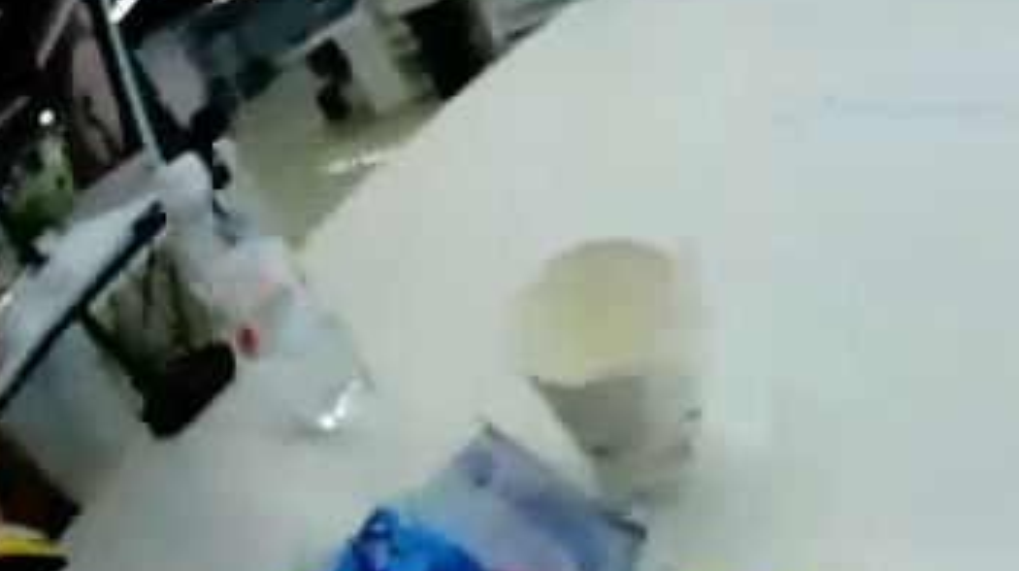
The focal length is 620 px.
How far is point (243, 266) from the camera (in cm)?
29.3
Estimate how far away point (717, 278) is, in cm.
31.0
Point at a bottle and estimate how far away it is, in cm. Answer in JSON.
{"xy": [243, 272], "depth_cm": 29.2}
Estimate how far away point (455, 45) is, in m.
3.115
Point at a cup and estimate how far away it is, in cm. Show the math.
Position in the image: (604, 316)
Opposite edges: (532, 379), (695, 369)
Apparent span = sqrt((695 - 532)^2 + (379 - 369)^2) = 163 px
Real span ≈ 5.2 cm
Depth = focal length * real span / apparent span = 620 * 5.2 / 163 = 19.8 cm
